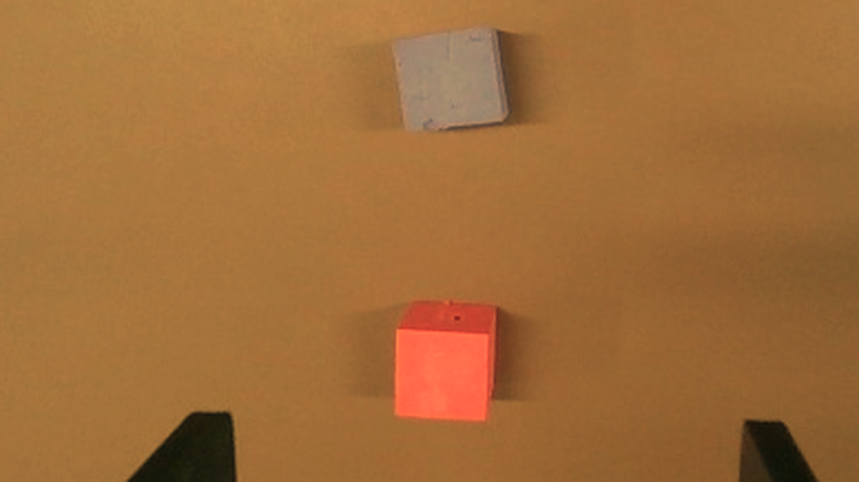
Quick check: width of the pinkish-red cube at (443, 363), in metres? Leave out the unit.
0.064
